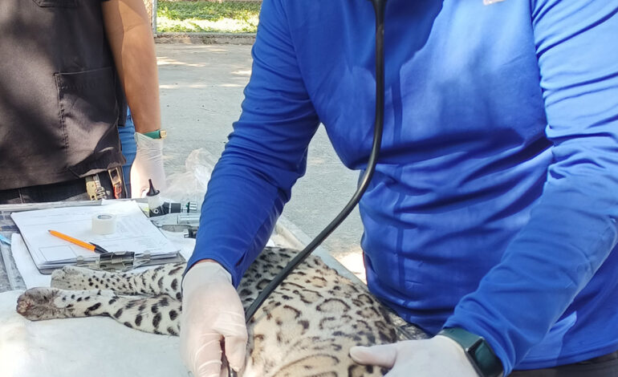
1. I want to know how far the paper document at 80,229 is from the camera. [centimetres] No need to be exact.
194 centimetres
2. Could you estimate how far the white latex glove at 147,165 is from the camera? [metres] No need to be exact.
2.28 metres
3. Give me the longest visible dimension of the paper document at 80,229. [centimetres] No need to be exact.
28 centimetres
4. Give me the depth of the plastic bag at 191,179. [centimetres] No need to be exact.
227 centimetres
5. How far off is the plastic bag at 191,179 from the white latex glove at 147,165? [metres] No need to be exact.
0.10 metres
